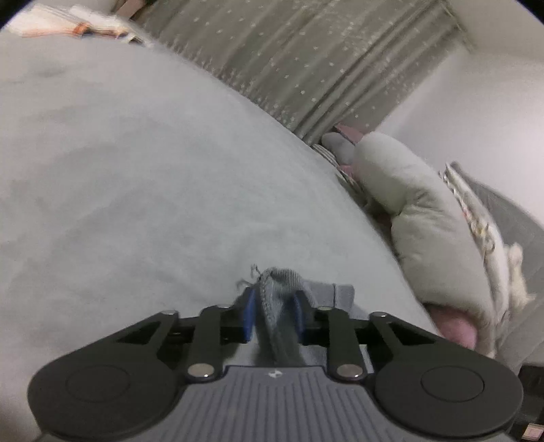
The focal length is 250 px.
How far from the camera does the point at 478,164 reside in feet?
4.273

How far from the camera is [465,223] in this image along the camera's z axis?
1.891ft

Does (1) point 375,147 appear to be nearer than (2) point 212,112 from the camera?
No

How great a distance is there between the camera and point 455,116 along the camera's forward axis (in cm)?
160.4

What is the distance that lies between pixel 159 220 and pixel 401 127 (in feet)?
8.544

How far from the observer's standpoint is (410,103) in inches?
78.57

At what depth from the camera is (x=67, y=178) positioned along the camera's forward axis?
4.63 inches

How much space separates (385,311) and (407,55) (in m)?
2.445

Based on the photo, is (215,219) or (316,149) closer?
(215,219)

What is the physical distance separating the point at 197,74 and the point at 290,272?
78.2 centimetres

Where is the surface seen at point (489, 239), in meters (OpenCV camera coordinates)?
(0.682, 0.011, 0.585)

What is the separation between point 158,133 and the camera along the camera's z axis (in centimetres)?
24.2

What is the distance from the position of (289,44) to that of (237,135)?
177.7 cm

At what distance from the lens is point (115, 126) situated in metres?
0.193

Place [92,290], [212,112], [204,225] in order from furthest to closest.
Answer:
[212,112]
[204,225]
[92,290]

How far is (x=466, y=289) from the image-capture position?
1.541ft

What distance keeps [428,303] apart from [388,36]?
2.237 meters

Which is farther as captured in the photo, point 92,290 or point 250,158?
point 250,158

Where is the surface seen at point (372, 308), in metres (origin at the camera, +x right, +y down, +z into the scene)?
(0.127, 0.094, 0.302)

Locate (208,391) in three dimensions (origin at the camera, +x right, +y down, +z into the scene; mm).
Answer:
(-15, 36, 49)

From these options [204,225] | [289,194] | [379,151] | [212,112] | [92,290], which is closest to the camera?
[92,290]

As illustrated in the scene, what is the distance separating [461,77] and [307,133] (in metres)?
1.780

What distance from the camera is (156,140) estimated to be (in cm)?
22.8
